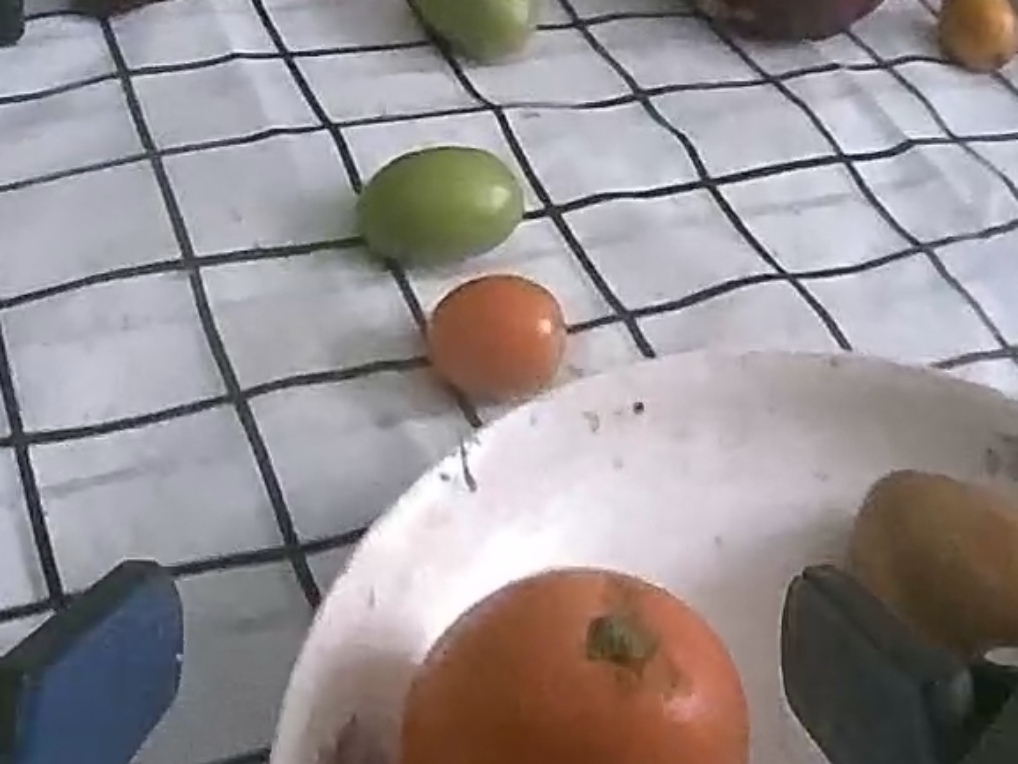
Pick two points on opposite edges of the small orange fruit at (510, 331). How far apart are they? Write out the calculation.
Real size ≈ 3.1 cm
Edges: (430, 372), (561, 306)
Size in pixels = √((561 - 430)² + (372 - 306)²) = 147 px
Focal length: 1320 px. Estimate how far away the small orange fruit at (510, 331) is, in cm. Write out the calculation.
Distance from the camera = focal length × real size / size in pixels = 1320 × 3.1 / 147 = 27.8 cm
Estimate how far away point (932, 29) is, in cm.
43.0
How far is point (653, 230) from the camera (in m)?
0.33
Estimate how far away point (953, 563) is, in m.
0.22
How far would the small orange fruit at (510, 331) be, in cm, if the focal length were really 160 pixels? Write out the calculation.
Distance from the camera = focal length × real size / size in pixels = 160 × 3.1 / 147 = 3.4 cm
